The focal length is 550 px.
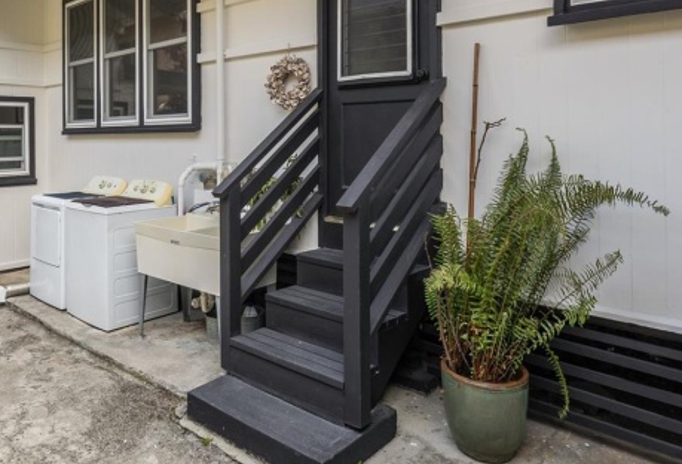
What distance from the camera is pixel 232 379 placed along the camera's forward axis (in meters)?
2.96

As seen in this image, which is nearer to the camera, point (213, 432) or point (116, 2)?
point (213, 432)

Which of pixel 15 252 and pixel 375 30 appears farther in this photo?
pixel 15 252

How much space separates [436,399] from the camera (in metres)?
3.21

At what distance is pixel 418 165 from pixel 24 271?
489cm

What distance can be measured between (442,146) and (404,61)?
0.57m

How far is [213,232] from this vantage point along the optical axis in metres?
3.70

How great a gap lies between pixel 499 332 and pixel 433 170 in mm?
1088

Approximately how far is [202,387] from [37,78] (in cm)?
487

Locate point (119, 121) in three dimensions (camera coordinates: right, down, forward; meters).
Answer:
(-2.22, -1.11, 5.14)

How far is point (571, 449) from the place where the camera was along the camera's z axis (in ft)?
9.12

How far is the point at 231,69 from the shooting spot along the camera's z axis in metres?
4.22

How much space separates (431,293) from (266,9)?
259 centimetres

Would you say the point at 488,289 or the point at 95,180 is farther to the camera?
the point at 95,180

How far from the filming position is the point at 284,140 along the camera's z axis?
11.5ft

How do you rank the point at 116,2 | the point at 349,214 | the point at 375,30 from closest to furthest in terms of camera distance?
1. the point at 349,214
2. the point at 375,30
3. the point at 116,2

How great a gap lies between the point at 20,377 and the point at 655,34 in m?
3.86

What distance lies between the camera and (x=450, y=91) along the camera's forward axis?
3.25 meters

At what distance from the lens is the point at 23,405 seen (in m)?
2.83

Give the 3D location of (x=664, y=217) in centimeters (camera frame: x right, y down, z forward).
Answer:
(143, -7, 278)

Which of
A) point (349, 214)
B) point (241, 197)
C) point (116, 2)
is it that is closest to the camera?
point (349, 214)

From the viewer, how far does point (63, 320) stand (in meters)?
4.18

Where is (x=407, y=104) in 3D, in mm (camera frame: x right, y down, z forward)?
(380, -775, 3398)
